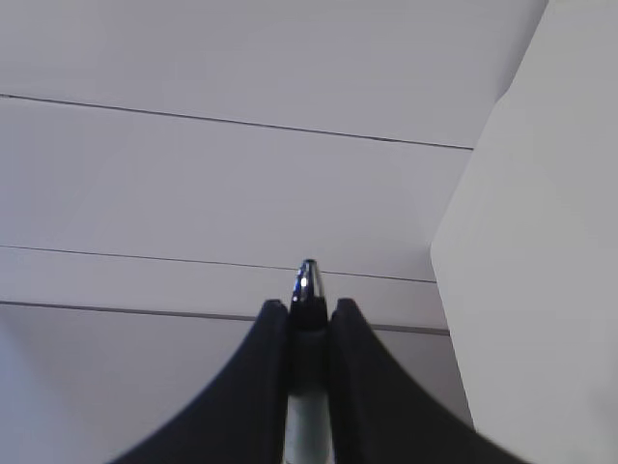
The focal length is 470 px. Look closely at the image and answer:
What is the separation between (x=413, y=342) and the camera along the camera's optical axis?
1354mm

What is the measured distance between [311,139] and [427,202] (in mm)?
308

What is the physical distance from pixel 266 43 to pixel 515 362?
2.122 feet

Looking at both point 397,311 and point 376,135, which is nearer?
point 376,135

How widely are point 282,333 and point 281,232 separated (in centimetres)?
100.1

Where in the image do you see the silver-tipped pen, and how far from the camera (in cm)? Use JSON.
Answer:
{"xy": [307, 284], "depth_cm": 11.1}

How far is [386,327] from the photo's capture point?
1.367m

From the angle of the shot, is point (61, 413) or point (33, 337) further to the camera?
point (33, 337)

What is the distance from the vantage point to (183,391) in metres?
1.148

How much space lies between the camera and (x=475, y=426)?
33.15 inches

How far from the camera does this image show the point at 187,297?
124.5cm

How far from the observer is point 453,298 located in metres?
0.987

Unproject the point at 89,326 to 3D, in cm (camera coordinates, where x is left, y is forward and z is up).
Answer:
(56.0, 120.7, -28.5)

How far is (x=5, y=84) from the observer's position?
83.1cm

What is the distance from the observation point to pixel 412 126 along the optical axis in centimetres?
91.1

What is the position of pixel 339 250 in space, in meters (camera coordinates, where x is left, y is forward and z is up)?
(-0.069, 1.145, -0.090)

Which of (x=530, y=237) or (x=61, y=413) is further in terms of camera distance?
(x=61, y=413)

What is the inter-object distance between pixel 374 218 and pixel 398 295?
0.300 m
